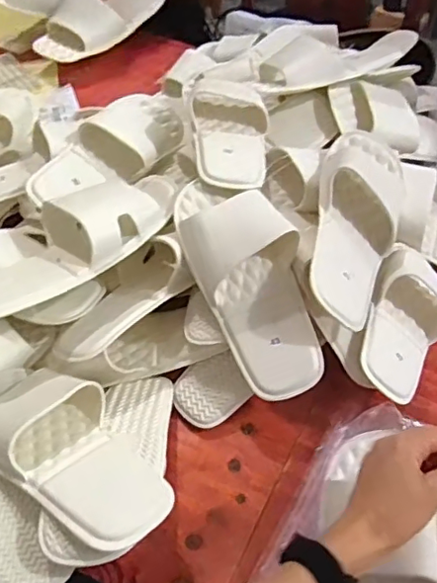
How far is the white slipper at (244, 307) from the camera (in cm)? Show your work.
Edges: (221, 201), (308, 390)
Actual span across the view ~ 22.6 cm
Span in the image = sqrt((308 - 221)**2 + (390 - 201)**2) = 208 px
Focal length ~ 560 px
Distance from the camera = focal length * actual span / span in the image = 560 * 22.6 / 208 = 60.8 cm
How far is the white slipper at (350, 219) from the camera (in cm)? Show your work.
Edges: (368, 134), (344, 325)
Actual span across the view ~ 22.3 cm
Span in the image = sqrt((368 - 344)**2 + (325 - 134)**2) = 193 px
Distance from the camera = focal length * actual span / span in the image = 560 * 22.3 / 193 = 64.7 cm
